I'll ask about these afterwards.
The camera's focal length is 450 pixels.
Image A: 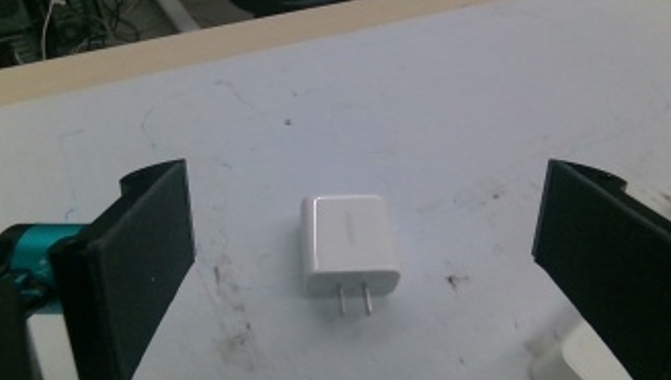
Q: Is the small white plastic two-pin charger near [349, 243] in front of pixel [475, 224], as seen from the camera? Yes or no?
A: yes
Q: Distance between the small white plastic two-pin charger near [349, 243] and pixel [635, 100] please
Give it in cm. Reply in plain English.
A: The distance of the small white plastic two-pin charger near [349, 243] from pixel [635, 100] is about 31.5 centimeters.
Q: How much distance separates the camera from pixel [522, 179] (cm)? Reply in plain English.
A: From the look of it, pixel [522, 179] is 30.5 centimeters from the camera.
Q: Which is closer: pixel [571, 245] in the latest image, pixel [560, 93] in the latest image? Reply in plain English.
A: Of pixel [571, 245] in the latest image and pixel [560, 93] in the latest image, nearest the camera position is pixel [571, 245] in the latest image.
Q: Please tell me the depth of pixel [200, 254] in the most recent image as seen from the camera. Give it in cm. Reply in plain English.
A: The image puts pixel [200, 254] in the most recent image at a depth of 24.1 centimeters.
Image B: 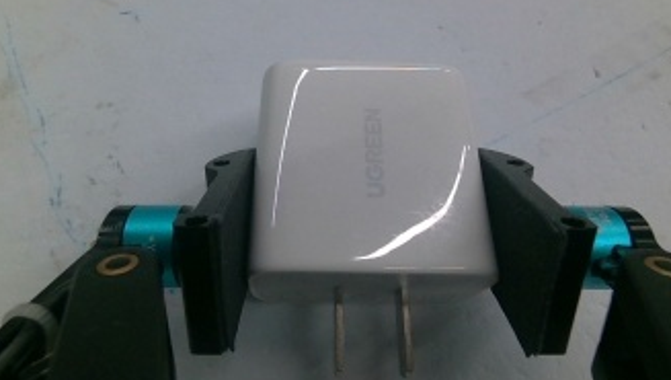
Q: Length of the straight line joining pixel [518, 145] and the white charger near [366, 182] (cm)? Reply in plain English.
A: As the crow flies, pixel [518, 145] to the white charger near [366, 182] is 6.6 centimeters.
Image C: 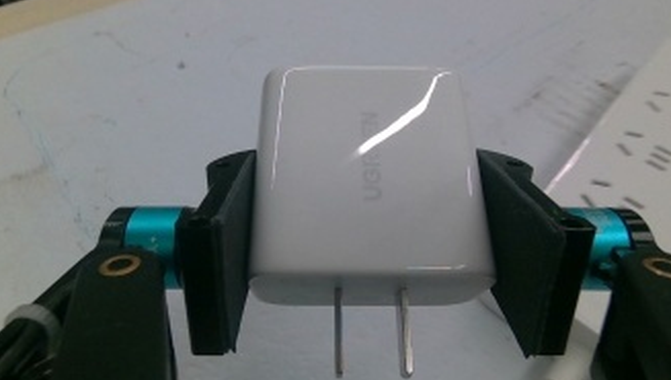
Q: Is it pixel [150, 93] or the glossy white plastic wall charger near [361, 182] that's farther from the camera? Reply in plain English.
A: Comparing how far pixel [150, 93] and the glossy white plastic wall charger near [361, 182] are from the camera, the farther is pixel [150, 93].
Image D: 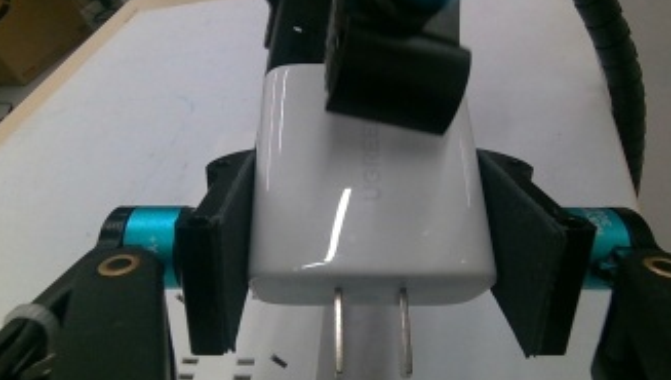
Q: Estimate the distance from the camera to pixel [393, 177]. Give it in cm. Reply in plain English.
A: In this image, the depth of pixel [393, 177] is roughly 9.0 centimeters.
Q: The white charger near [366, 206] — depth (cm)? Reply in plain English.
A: Measured from the camera, the white charger near [366, 206] is 8.7 centimeters away.
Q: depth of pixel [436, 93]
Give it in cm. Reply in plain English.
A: From the lens, pixel [436, 93] is about 8.7 centimeters away.
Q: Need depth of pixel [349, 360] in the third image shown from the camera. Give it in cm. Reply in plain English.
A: Looking through the camera, pixel [349, 360] in the third image shown is about 17.2 centimeters away.
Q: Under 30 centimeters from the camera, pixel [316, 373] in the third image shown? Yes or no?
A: yes
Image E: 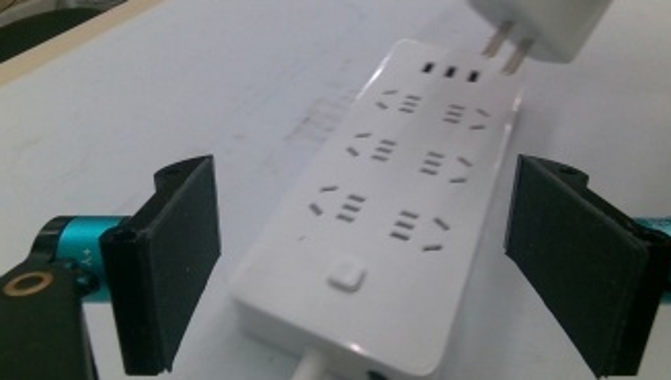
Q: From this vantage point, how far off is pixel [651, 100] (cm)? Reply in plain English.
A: Relative to the camera, pixel [651, 100] sits at a depth of 29.9 centimeters.
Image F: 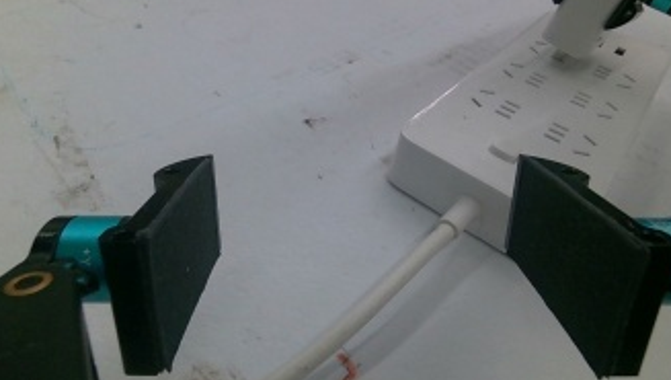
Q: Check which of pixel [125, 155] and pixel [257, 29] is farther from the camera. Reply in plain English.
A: Between pixel [125, 155] and pixel [257, 29], the object deeper in the scene is pixel [257, 29].
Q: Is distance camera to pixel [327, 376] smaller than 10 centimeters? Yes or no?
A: no
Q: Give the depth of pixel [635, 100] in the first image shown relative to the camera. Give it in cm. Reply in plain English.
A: In camera coordinates, pixel [635, 100] in the first image shown has a depth of 38.5 centimeters.
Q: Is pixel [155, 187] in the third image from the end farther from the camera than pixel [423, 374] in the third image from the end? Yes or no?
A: yes
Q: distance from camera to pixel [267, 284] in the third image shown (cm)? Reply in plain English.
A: The estimated depth of pixel [267, 284] in the third image shown from the camera is 8.9 centimeters.
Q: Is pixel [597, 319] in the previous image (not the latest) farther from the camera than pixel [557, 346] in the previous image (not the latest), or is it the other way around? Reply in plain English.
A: Of the pair pixel [597, 319] in the previous image (not the latest) and pixel [557, 346] in the previous image (not the latest), the one farther out is pixel [557, 346] in the previous image (not the latest).
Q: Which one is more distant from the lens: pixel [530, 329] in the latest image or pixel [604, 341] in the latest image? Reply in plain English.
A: Checking pixel [530, 329] in the latest image against pixel [604, 341] in the latest image, the farther from the camera turns out to be pixel [530, 329] in the latest image.
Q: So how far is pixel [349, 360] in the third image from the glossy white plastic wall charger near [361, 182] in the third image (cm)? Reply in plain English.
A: The real-world distance between pixel [349, 360] in the third image and the glossy white plastic wall charger near [361, 182] in the third image is approximately 10.2 centimeters.
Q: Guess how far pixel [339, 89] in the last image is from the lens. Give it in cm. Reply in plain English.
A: The scene depth at pixel [339, 89] in the last image is 27.6 centimeters.
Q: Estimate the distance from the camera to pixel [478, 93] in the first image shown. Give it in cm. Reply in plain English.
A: From where the picture was taken, pixel [478, 93] in the first image shown is about 36.6 centimeters away.
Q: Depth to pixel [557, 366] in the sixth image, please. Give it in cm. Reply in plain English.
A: The distance between the camera and pixel [557, 366] in the sixth image comes out to 16.3 centimeters.
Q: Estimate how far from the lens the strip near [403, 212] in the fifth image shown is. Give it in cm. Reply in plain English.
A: From the lens, the strip near [403, 212] in the fifth image shown is about 20.0 centimeters away.
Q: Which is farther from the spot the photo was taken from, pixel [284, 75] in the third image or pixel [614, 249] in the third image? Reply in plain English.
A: Between pixel [284, 75] in the third image and pixel [614, 249] in the third image, the greater distance from the camera belongs to pixel [284, 75] in the third image.
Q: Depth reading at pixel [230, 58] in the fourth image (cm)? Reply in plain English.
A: The z-distance from the camera to pixel [230, 58] in the fourth image is 41.9 centimeters.
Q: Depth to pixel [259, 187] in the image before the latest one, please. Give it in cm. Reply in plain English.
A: In camera coordinates, pixel [259, 187] in the image before the latest one has a depth of 25.6 centimeters.
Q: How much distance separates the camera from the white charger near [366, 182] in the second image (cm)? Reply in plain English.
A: From the look of it, the white charger near [366, 182] in the second image is 8.0 centimeters from the camera.
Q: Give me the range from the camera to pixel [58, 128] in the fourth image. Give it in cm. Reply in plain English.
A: Along the camera's viewing axis, pixel [58, 128] in the fourth image is 40.9 centimeters out.
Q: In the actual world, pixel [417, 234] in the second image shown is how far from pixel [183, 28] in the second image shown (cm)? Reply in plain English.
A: The straight-line distance between pixel [417, 234] in the second image shown and pixel [183, 28] in the second image shown is 10.3 centimeters.
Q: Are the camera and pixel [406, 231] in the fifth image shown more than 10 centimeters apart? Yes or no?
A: yes
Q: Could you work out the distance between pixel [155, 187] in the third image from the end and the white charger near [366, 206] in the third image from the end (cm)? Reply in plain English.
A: The vector from pixel [155, 187] in the third image from the end to the white charger near [366, 206] in the third image from the end has a length of 26.6 centimeters.
